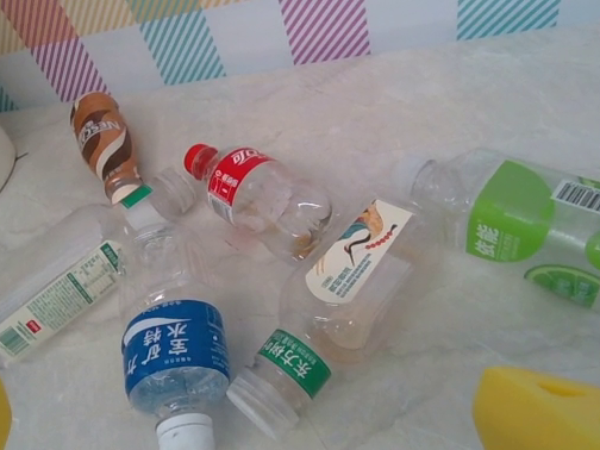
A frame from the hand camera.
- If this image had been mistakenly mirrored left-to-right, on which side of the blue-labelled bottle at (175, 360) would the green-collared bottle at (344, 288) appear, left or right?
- Left
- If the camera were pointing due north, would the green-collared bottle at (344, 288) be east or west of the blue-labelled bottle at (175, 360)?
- East
